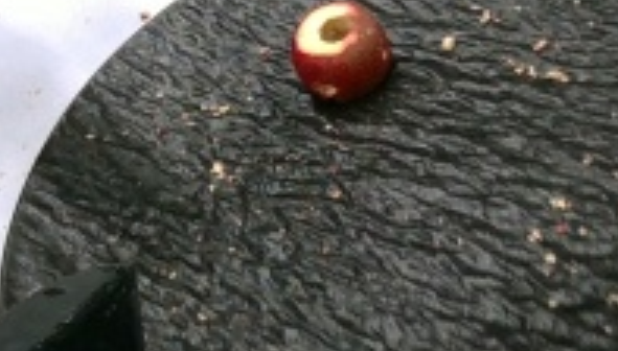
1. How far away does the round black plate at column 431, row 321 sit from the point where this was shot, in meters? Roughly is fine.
0.16
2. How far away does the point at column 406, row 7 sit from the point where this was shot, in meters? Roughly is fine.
0.22
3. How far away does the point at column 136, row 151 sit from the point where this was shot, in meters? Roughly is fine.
0.22
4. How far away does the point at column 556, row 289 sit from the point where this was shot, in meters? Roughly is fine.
0.15
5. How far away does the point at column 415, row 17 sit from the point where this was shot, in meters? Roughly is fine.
0.22
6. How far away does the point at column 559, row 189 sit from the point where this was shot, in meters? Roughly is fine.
0.17
